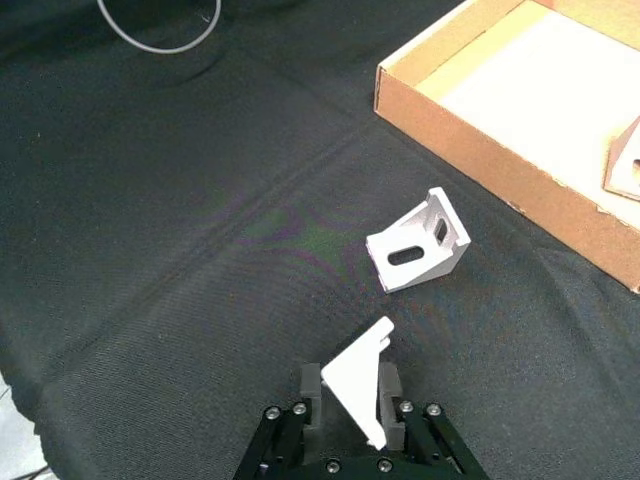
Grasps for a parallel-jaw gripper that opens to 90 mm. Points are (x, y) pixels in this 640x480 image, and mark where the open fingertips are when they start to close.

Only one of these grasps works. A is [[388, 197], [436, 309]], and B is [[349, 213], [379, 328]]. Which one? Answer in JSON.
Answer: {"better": "A", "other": "slips"}

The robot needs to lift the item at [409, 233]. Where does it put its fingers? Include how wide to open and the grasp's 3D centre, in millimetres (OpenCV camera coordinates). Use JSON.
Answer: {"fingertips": [[397, 201], [450, 296]], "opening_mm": 64, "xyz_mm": [58, 3, 223]}

